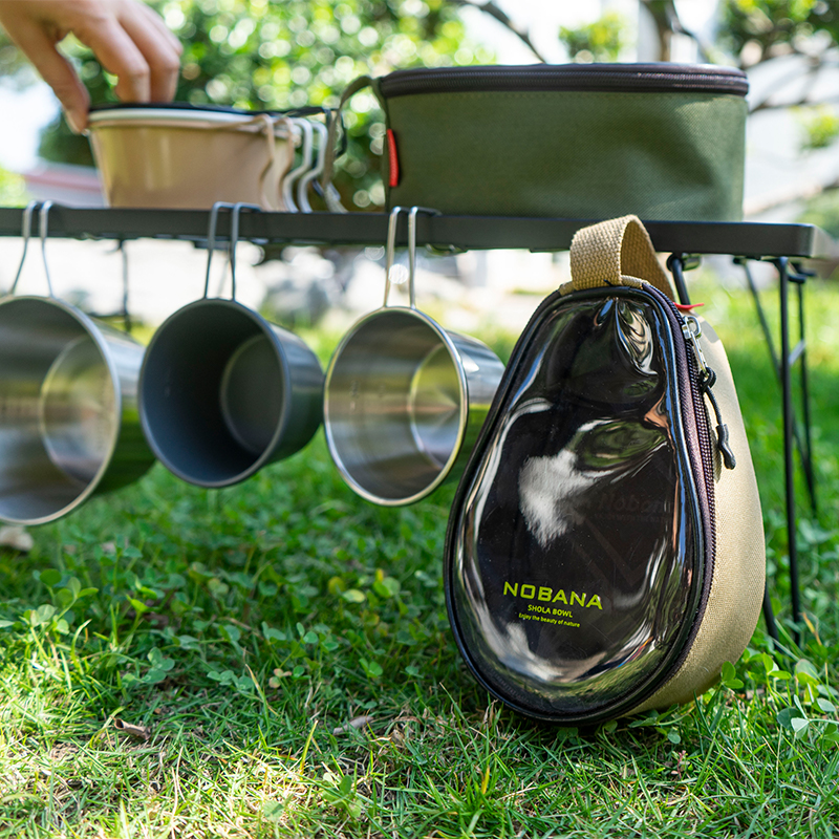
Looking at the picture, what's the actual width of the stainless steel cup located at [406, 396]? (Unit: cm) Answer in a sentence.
A grasp on the stainless steel cup located at [406, 396] requires a jaw opening of about 10.2 centimeters.
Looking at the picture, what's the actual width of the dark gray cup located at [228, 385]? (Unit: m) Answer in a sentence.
To grasp the dark gray cup located at [228, 385], the gripper must open about 0.116 meters.
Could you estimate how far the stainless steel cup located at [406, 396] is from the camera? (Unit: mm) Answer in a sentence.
The distance between the lens and the stainless steel cup located at [406, 396] is 786 millimeters.
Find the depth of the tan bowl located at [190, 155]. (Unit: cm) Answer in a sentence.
The tan bowl located at [190, 155] lies at roughly 73.1 centimeters from the camera.
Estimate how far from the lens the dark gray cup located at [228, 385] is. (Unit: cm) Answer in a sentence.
The dark gray cup located at [228, 385] lies at roughly 82.0 centimeters from the camera.
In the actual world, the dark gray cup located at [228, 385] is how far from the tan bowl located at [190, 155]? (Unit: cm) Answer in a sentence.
The distance from the dark gray cup located at [228, 385] to the tan bowl located at [190, 155] is 16.3 centimeters.
